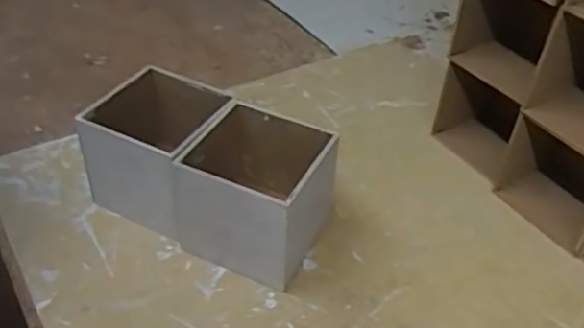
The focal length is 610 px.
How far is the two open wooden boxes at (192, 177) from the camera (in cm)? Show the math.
Opposite edges: (75, 115), (325, 219)
Actual size ~ 26.2 cm
Size in pixels = sqrt((325 - 75)**2 + (219 - 115)**2) = 271 px
Depth = focal length * actual size / size in pixels = 610 * 26.2 / 271 = 59.0 cm
